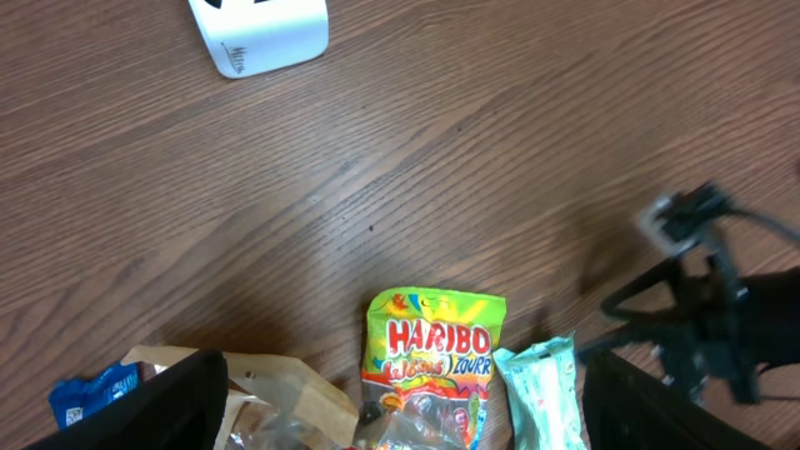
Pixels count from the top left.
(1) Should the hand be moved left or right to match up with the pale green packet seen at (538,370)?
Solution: I'm going with right.
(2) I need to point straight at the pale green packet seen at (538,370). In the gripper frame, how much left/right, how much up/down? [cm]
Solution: The gripper should go 11.4 cm to the right and 18.4 cm down.
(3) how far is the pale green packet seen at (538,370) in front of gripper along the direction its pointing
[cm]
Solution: About 18.0 cm, forward only.
